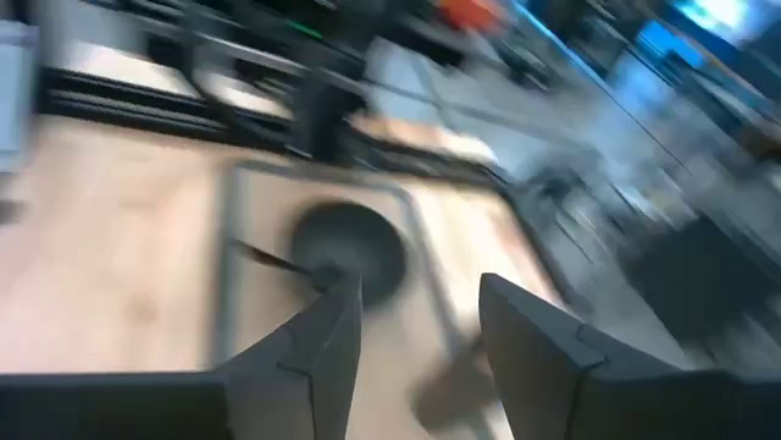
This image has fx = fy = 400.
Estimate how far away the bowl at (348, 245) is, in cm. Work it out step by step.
Actual size ~ 13.3 cm
Edge pixels: (303, 215), (403, 280)
Size in the image = sqrt((403 - 303)**2 + (280 - 215)**2) = 119 px
Depth = focal length * actual size / size in the image = 400 * 13.3 / 119 = 44.7 cm
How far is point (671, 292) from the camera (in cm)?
214.0
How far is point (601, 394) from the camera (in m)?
0.057
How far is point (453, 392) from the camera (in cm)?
39.1
